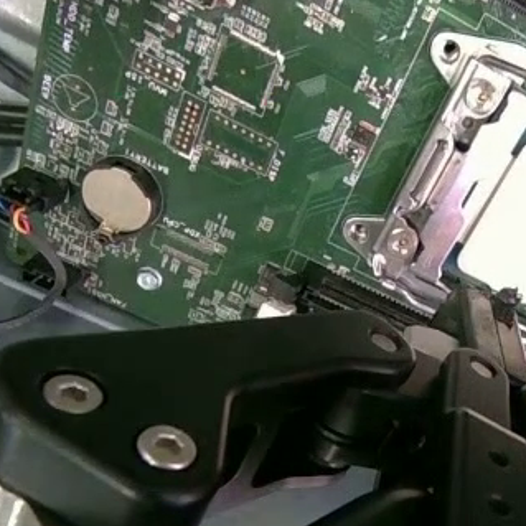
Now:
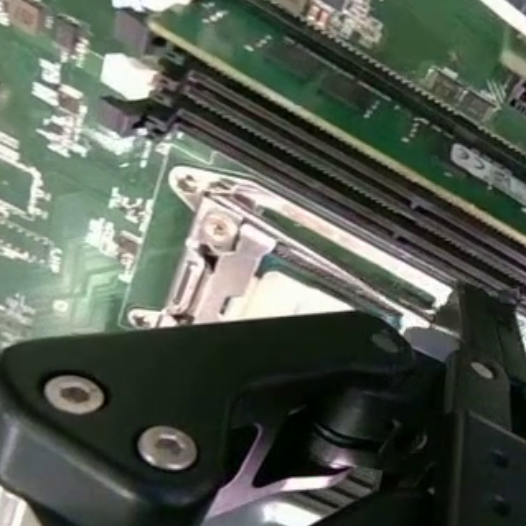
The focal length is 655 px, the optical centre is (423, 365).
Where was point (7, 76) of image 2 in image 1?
out of view
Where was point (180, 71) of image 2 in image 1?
out of view
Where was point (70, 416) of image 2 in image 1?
on the gripper
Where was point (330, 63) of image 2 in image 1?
out of view
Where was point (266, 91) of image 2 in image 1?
out of view
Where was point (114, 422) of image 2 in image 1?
on the gripper
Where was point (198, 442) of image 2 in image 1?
on the gripper
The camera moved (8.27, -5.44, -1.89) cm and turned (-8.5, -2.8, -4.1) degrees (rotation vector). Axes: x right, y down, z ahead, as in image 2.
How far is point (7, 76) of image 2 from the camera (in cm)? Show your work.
Same point in image 1: out of view, so can't triangulate
Depth ≈ 15.8 cm
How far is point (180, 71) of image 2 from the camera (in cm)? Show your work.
Same point in image 1: out of view, so can't triangulate
Depth ≈ 14.2 cm
